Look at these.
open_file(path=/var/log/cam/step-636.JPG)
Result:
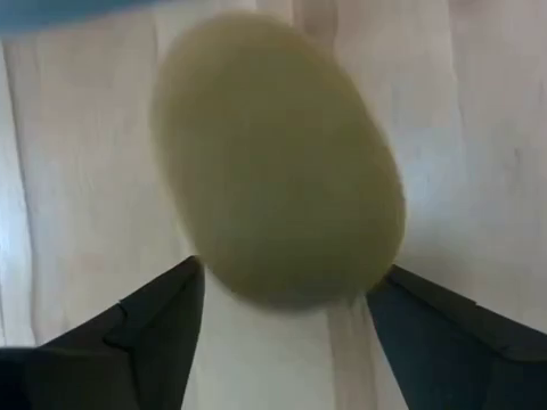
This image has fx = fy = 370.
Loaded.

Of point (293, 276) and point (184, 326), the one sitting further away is point (293, 276).
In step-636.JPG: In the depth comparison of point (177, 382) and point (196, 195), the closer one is point (177, 382).
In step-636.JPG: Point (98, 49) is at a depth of 117 millimeters.
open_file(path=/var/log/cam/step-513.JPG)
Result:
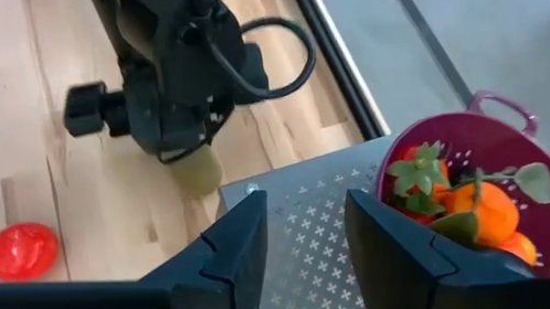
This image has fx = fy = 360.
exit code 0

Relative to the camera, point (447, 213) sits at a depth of 234 millimeters.
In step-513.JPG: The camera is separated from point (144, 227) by 375 millimeters.
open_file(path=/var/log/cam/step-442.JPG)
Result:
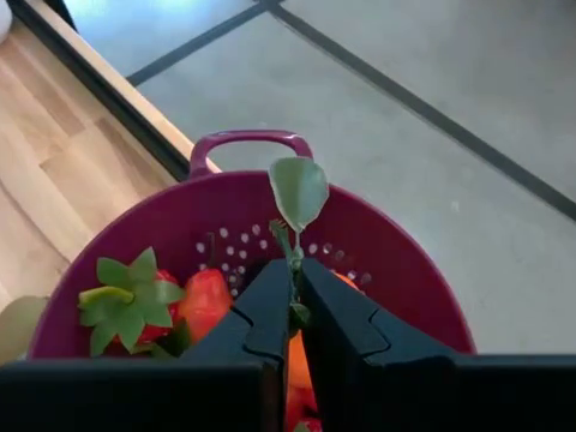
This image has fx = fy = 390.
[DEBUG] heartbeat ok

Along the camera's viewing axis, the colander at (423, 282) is 152 millimeters out.
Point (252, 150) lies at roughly 1456 millimeters from the camera.
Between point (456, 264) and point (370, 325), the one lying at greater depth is point (456, 264).
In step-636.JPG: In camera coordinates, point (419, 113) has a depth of 107 millimeters.
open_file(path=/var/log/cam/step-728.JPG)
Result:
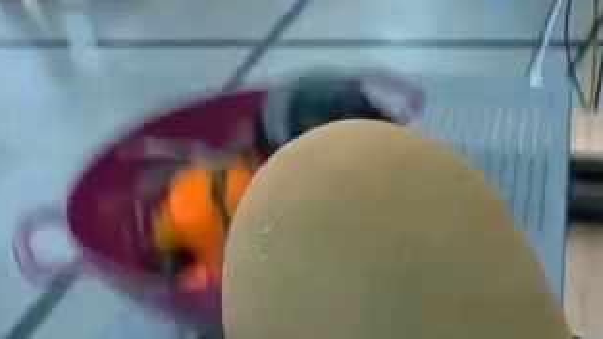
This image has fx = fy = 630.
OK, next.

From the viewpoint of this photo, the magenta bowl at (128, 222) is 299 millimeters away.
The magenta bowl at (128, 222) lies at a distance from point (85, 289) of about 1661 millimeters.
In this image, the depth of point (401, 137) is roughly 86 millimeters.
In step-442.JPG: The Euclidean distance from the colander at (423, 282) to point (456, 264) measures 1243 millimeters.
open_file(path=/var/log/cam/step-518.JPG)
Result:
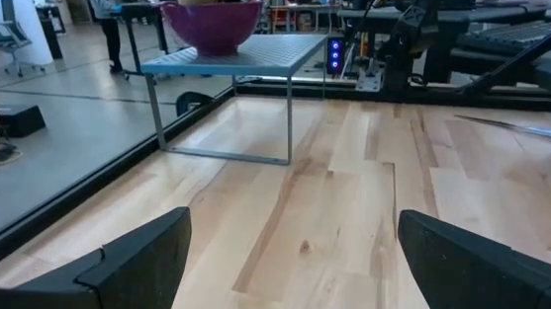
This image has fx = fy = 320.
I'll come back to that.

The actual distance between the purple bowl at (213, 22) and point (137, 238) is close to 516 millimeters.
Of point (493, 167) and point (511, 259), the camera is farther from point (493, 167).
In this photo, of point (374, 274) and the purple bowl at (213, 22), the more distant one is the purple bowl at (213, 22).
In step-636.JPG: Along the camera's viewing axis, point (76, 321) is 119 millimeters out.
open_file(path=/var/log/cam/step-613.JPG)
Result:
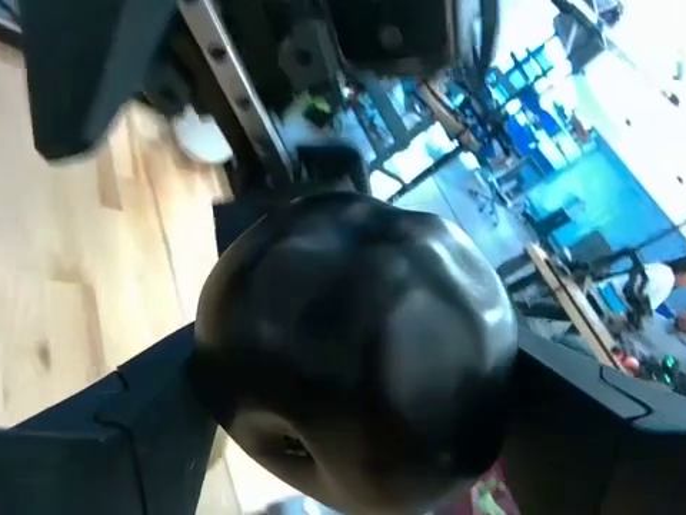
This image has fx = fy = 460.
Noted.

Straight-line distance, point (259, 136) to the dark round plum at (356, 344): 126 millimeters.
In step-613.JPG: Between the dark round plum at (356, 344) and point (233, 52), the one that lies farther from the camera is point (233, 52).
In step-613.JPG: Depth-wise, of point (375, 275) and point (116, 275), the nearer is point (375, 275).
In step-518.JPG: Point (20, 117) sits 2388 millimeters from the camera.
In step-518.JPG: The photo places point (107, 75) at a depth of 3383 millimeters.
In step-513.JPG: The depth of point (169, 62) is 210 millimeters.
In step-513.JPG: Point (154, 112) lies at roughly 273 millimeters from the camera.
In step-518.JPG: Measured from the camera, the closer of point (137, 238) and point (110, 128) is point (137, 238).
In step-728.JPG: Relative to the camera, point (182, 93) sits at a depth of 2786 millimeters.
